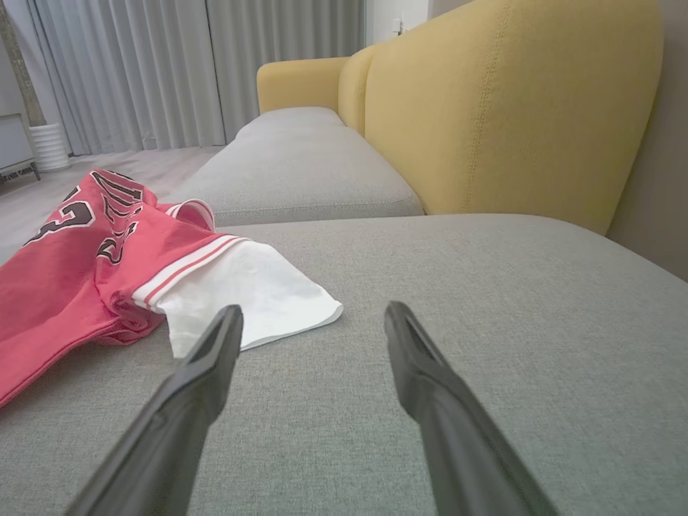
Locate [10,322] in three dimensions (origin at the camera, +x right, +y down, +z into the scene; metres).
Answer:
(-0.247, 0.047, 0.231)

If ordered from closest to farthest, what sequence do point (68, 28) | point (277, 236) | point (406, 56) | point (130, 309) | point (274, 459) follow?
1. point (274, 459)
2. point (130, 309)
3. point (277, 236)
4. point (406, 56)
5. point (68, 28)

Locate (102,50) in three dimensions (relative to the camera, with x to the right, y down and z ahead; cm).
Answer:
(-225.0, -194.6, 317.3)

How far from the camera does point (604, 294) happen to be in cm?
32.3

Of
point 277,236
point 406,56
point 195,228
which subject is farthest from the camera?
point 406,56

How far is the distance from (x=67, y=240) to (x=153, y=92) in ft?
12.711

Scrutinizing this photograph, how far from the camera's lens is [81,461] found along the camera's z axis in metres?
0.169

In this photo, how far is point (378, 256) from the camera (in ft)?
1.217

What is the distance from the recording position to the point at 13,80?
2780 mm

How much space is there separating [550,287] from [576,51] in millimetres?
431

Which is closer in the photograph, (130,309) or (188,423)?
(188,423)

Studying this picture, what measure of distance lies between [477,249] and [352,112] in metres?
1.574

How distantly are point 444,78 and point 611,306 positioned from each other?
540mm

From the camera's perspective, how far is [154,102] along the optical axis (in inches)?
135.13

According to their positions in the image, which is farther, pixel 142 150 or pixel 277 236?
pixel 142 150

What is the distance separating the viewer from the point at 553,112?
59.2 cm

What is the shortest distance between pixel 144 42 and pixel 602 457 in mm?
4182

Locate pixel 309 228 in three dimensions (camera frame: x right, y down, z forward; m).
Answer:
(-0.046, -0.037, 0.459)

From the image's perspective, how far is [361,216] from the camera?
0.712 metres

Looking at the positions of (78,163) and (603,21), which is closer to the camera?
(603,21)

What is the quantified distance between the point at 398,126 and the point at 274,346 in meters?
0.912

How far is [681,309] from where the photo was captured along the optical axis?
1.013 ft

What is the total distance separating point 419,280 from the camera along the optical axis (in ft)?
1.077
